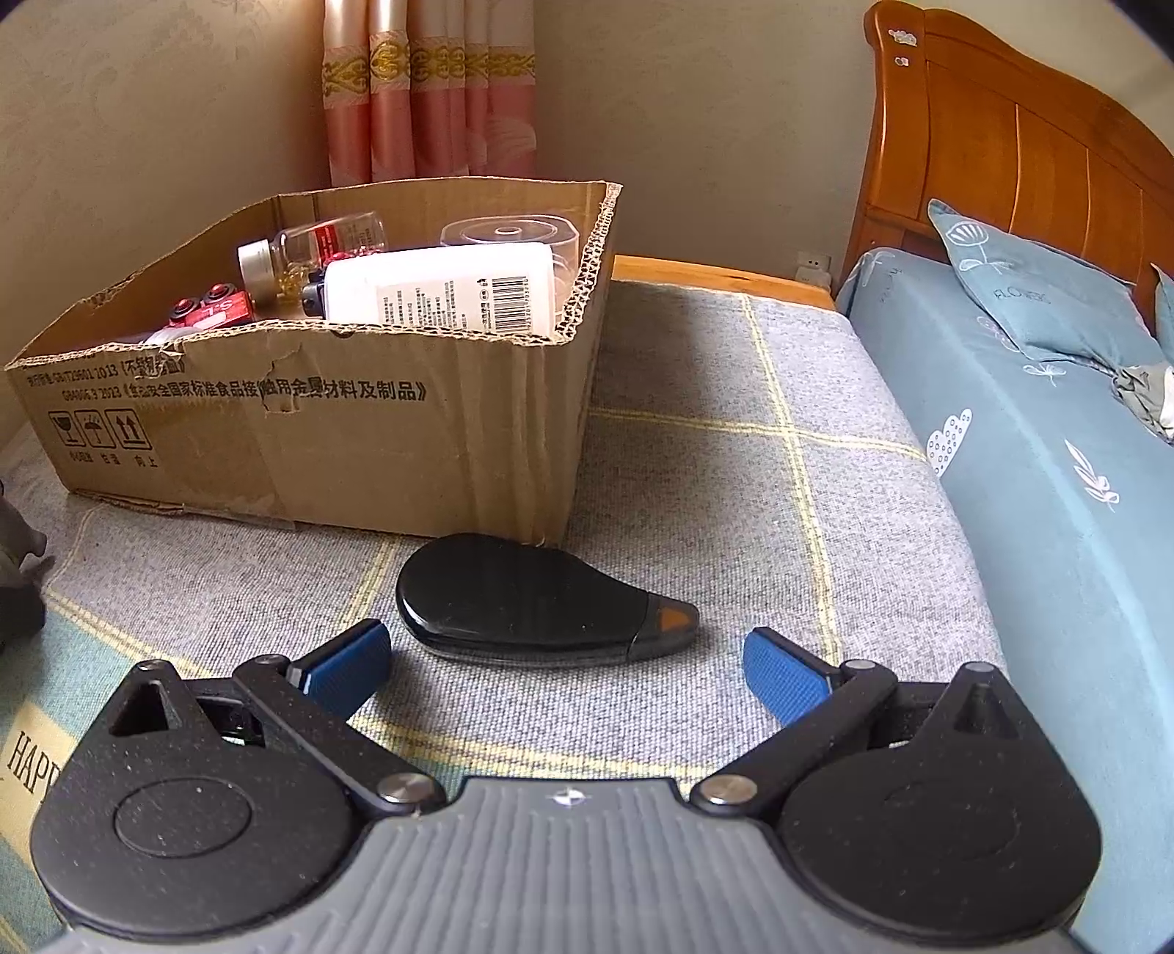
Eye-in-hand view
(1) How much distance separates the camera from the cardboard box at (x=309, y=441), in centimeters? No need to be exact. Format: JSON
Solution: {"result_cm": 15}
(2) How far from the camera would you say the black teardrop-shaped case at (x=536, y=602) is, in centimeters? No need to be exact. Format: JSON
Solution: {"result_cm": 15}
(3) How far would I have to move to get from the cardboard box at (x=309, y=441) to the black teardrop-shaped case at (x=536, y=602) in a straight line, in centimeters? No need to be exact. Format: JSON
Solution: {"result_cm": 8}
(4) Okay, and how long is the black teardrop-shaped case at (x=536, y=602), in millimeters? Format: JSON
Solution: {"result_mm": 87}
